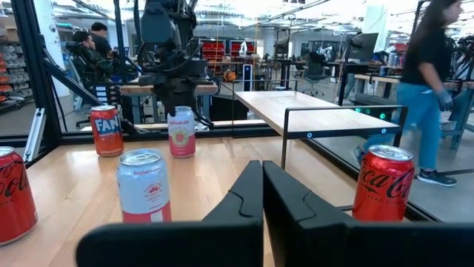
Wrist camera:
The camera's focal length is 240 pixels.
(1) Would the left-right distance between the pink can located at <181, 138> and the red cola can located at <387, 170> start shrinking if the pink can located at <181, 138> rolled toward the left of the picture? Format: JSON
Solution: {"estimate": "no"}
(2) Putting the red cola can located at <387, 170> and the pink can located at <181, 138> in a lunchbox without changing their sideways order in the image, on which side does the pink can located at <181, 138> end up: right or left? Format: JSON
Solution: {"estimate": "left"}
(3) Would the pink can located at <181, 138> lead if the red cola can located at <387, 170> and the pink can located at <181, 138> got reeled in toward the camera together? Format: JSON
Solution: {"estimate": "no"}
